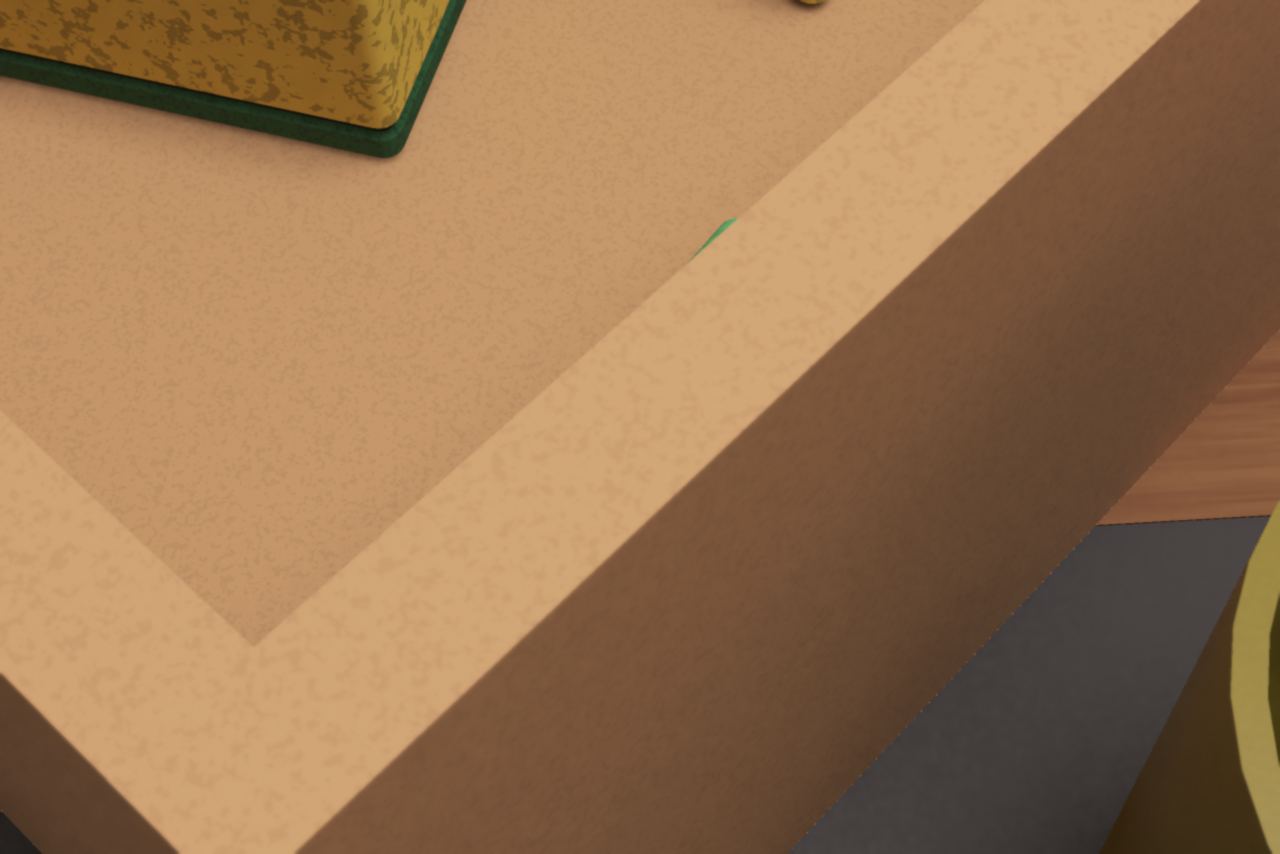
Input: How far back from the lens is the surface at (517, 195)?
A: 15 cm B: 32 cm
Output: B: 32 cm
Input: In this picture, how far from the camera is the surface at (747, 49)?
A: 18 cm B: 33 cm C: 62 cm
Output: B: 33 cm
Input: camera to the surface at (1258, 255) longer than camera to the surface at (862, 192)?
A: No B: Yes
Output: B: Yes
